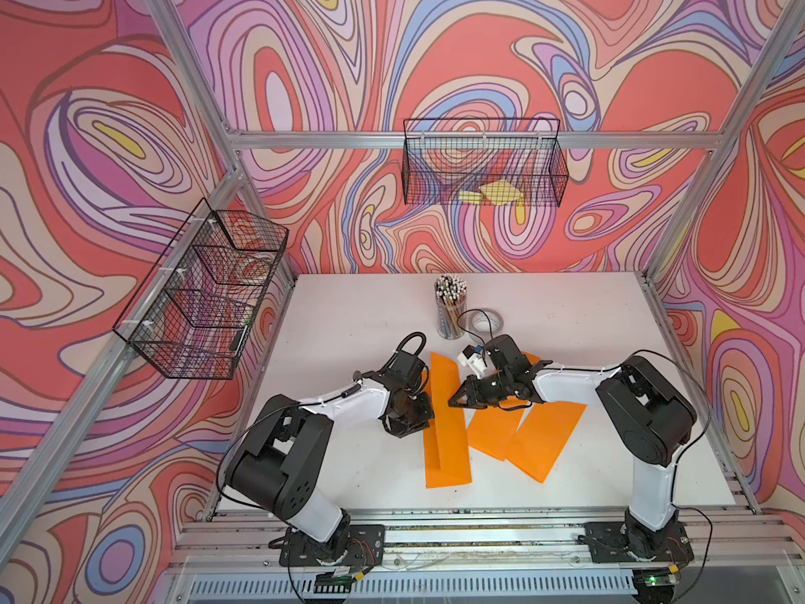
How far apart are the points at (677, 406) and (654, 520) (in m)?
0.23
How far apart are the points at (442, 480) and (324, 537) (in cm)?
28.3
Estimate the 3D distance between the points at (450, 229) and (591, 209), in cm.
41.6
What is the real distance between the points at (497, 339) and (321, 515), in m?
0.46
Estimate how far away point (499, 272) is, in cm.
127.3
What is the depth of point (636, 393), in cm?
57.5
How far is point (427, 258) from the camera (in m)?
1.22
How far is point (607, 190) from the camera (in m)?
1.04
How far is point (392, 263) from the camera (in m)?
1.23
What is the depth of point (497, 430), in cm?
90.8
